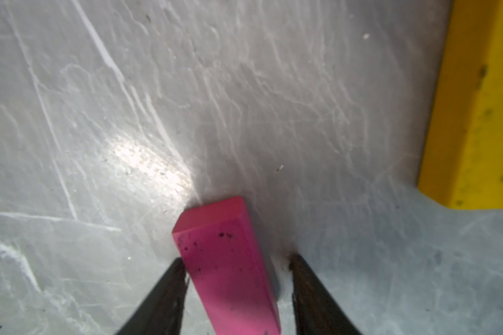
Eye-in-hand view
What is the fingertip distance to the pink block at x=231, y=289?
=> 1.4 cm
